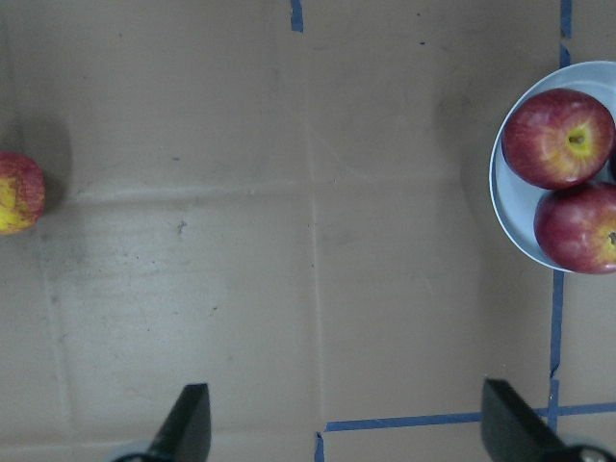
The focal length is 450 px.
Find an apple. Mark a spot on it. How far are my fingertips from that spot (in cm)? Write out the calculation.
Where the fingertips would meet: pixel (343, 393), depth ≈ 16.0 cm
Apple: pixel (559, 137), depth ≈ 33.5 cm
Ahead = object depth - fingertip depth = 33.5 - 16.0 = 17.5 cm
Right of the fingertips ≈ 17.6 cm
Down from the fingertips ≈ -12.9 cm
Distance = √(ahead² + right² + down²) = √(17.5² + 17.6² + (-12.9)²) = 28.0 cm
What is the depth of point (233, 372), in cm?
43.4
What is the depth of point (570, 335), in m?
0.439
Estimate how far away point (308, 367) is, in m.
0.436
